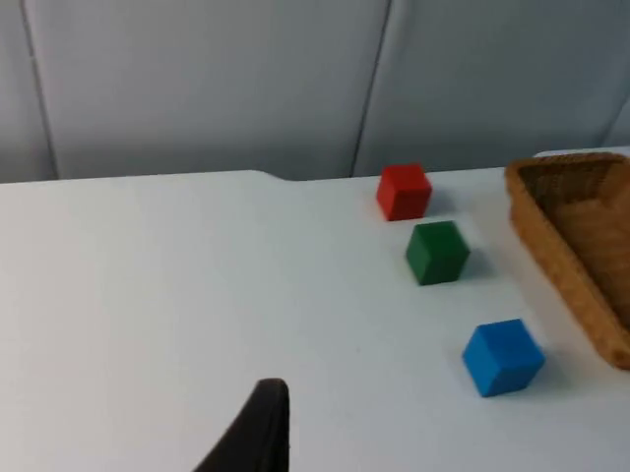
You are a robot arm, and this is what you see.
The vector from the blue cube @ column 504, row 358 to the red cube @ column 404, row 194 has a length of 248 mm.
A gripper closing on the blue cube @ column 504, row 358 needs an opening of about 68 mm.
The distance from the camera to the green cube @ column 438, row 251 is 657 mm.
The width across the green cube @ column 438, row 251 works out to 70 mm.
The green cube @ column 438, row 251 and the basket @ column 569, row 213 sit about 250 mm from each other.
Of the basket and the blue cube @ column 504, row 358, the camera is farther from the basket.
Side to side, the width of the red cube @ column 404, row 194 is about 71 mm.
